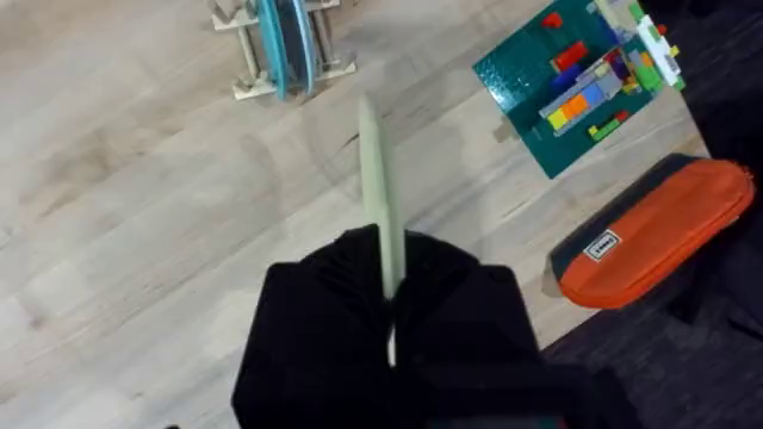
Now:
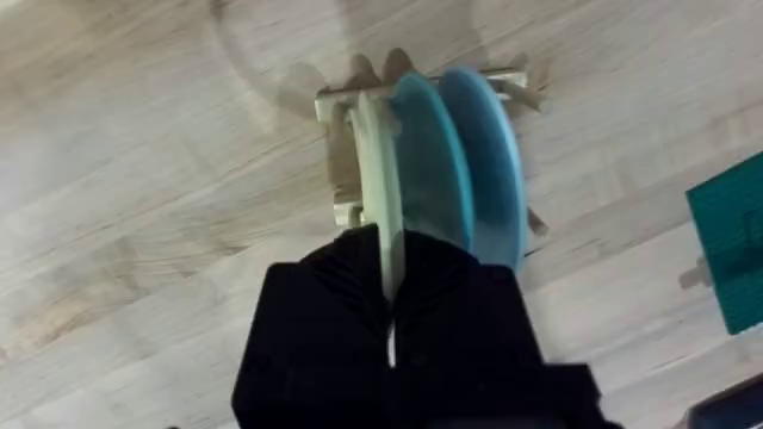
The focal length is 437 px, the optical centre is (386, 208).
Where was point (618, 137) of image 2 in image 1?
[412, 32]
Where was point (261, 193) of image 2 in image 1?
[187, 88]
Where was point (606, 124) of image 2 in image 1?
[402, 24]
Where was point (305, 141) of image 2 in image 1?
[212, 50]
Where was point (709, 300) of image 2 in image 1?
[523, 150]
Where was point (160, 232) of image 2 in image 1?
[122, 122]
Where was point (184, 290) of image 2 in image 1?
[139, 166]
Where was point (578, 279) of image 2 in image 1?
[418, 139]
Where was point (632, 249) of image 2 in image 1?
[450, 113]
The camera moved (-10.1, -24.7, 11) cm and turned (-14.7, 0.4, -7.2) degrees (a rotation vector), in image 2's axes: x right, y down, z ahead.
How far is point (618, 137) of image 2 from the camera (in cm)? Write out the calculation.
Match in image 1: (412, 32)
Lens distortion: small
With the camera's turn undone = (412, 32) rotated by (14.7, -0.4, 7.2) degrees = (446, -111)
Shift in y = -111 - 137 = -248 px
Pixels from centre = -111 - 208 = -319 px
Depth = (focal length * move down - pixels from centre * move ahead) / shift = (437 * (-24.7) - (-319) * 11) / (-248) = (-10793.9 - (-3509)) / (-248) = -7284.9 / (-248) = 29.4 cm
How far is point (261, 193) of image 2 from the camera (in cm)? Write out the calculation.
Match in image 1: (187, 88)
Lens distortion: small
With the camera's turn undone = (187, 88) rotated by (14.7, -0.4, 7.2) degrees = (185, -74)
Shift in y = -74 - 193 = -267 px
Pixels from centre = -74 - 208 = -282 px
Depth = (focal length * move down - pixels from centre * move ahead) / shift = (437 * (-24.7) - (-282) * 11) / (-267) = (-10793.9 - (-3102)) / (-267) = -7691.9 / (-267) = 28.8 cm
